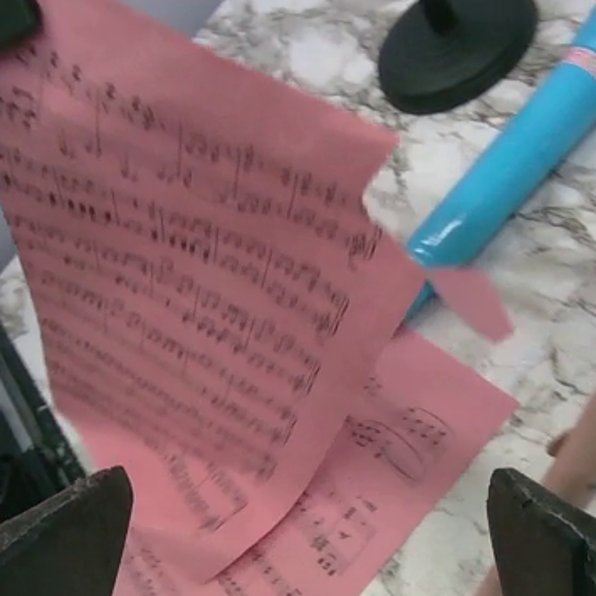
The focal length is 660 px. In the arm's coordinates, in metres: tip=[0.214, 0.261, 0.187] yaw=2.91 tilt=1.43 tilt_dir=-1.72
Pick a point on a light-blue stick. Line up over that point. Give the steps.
Light-blue stick: pixel (561, 108)
Spot straight below the gripper: (471, 588)
Error right in the picture ≈ 0.069 m
Error up in the picture ≈ 0.233 m
Picture right, in the arm's axes = (cos(yaw), sin(yaw)) = (cos(2.91), sin(2.91)) = (-0.973, 0.230)
Picture up, in the arm's axes = (-sin(yaw), cos(yaw)) = (-0.230, -0.973)
Move = error right × picture right + error up × picture up = 0.069 × (-0.973, 0.230) + 0.233 × (-0.230, -0.973) = (-0.121, -0.211) m
New position = tip + move = (0.214, 0.261) + (-0.121, -0.211) = (0.093, 0.050) m
Length of the move = √((-0.121)² + (-0.211)²) = 0.243 m
Lined up before the move (within 0.02 m)? 0.243 ≥ 0.02, so no
